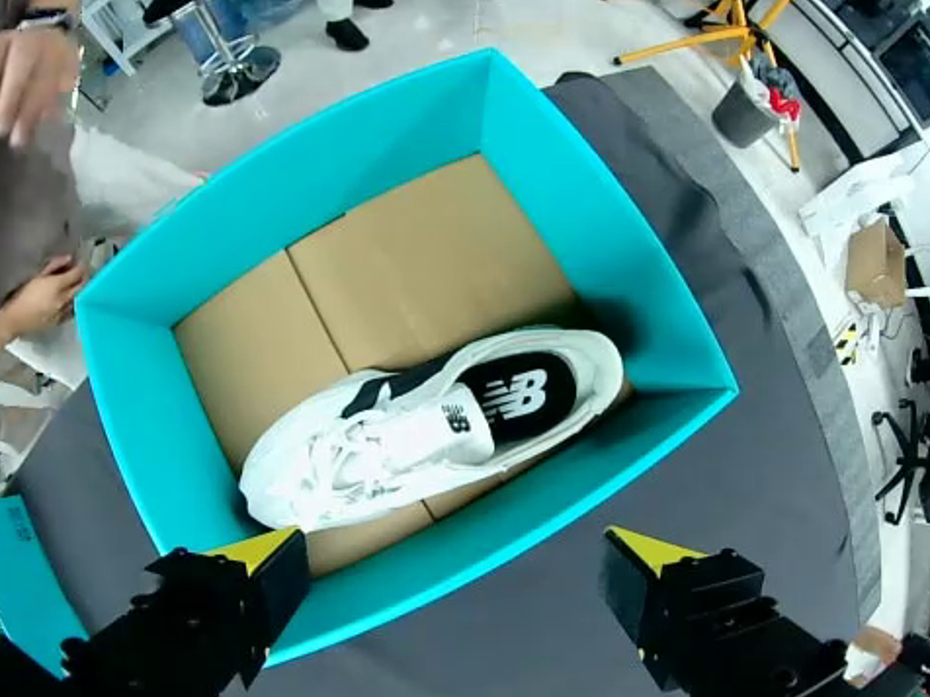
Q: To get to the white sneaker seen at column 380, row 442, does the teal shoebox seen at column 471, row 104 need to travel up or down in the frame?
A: down
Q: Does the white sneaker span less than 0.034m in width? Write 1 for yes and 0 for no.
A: 0
